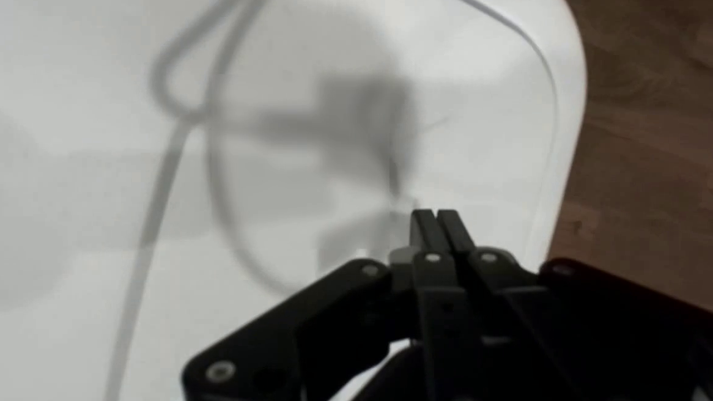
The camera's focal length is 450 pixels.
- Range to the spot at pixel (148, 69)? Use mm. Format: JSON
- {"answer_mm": 212}
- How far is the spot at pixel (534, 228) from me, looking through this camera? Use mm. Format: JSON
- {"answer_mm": 248}
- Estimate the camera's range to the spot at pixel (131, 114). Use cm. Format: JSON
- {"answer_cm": 21.4}
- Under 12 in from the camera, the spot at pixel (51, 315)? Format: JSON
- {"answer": true}
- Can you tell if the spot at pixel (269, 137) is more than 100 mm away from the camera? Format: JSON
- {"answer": true}
